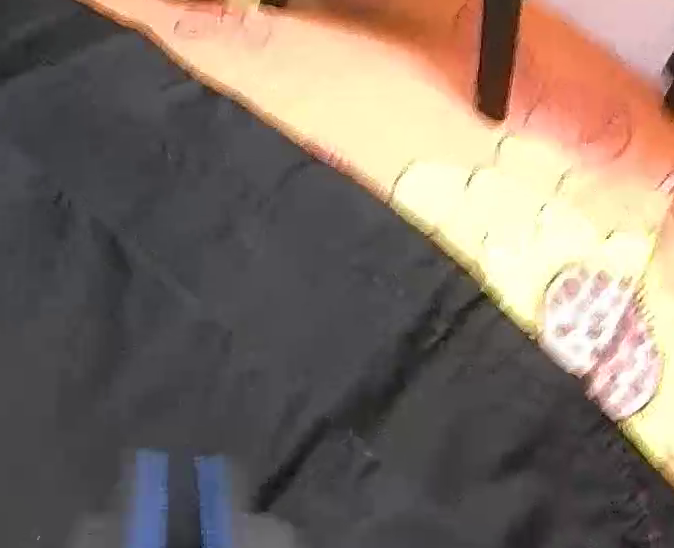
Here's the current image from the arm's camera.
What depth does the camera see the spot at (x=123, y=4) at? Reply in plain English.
24.2 cm or so.

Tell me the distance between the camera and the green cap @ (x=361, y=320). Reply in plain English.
This image doesn't seem to have a green cap in it.

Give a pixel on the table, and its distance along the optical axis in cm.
(x=518, y=131), 23.9 cm

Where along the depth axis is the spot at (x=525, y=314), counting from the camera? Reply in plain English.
Roughly 18.9 cm.

